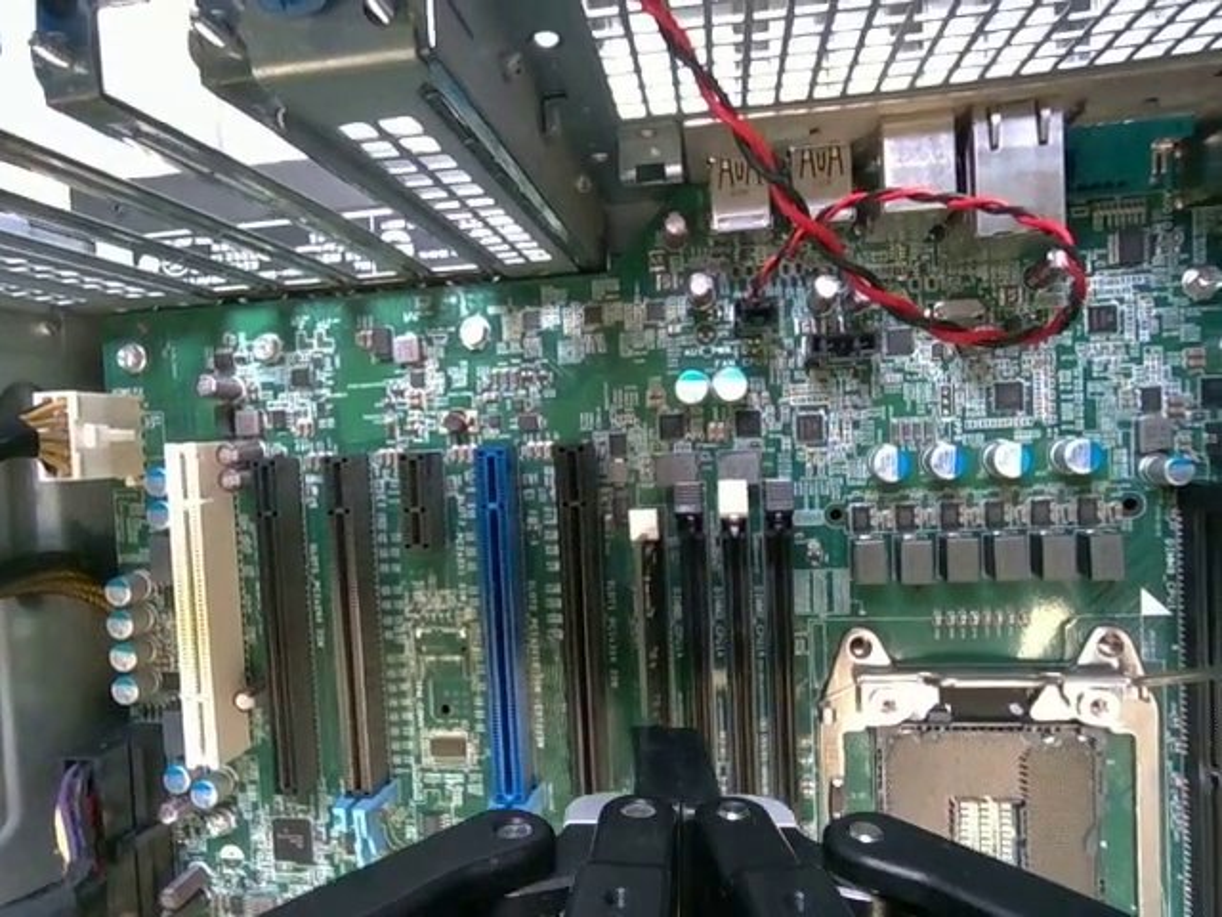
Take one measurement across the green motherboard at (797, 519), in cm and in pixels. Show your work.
Actual span ≈ 23.7 cm
Edge pixels: (237, 519), (1179, 519)
Apparent span = 1179 - 237 = 942 px
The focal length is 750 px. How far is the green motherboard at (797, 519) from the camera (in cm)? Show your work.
Depth = focal length × actual span / apparent span = 750 × 23.7 / 942 = 18.9 cm
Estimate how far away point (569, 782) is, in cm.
19.4
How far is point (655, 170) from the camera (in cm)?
16.1
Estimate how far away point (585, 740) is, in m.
0.186
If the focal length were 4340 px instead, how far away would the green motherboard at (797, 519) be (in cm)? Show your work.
Depth = focal length × actual span / apparent span = 4340 × 23.7 / 942 = 109.2 cm
